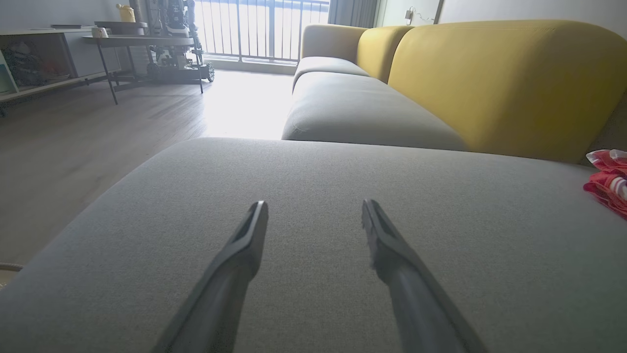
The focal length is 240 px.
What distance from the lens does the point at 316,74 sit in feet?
4.374

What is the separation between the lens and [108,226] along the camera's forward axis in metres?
0.279

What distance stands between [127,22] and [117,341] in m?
2.772

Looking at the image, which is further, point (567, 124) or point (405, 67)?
point (405, 67)

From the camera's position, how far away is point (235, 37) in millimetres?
3136

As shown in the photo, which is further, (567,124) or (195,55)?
(195,55)

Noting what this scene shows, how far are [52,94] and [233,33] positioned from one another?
6.762 ft

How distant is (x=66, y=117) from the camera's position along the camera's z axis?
1.439 meters

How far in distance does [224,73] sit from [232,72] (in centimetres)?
12.9

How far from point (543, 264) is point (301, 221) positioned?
0.916ft

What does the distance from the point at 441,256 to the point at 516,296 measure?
2.97 inches

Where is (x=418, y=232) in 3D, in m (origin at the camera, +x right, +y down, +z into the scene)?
(0.127, 0.078, 0.283)

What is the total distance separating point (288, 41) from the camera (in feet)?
10.433

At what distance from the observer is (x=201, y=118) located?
158.1 centimetres

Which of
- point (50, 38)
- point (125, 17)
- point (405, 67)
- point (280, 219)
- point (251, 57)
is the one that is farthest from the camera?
point (251, 57)

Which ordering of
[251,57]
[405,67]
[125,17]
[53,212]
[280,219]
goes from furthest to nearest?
[251,57], [125,17], [405,67], [53,212], [280,219]

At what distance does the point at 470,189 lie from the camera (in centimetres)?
36.8

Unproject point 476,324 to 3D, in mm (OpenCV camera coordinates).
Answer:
(148, 141, 205)

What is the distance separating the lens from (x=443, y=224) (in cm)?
29.7

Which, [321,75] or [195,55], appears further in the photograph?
[195,55]

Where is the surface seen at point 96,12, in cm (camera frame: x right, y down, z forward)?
(-200.2, -143.9, 209.3)

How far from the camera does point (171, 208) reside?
30.5 cm

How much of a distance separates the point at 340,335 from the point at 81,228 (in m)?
0.324
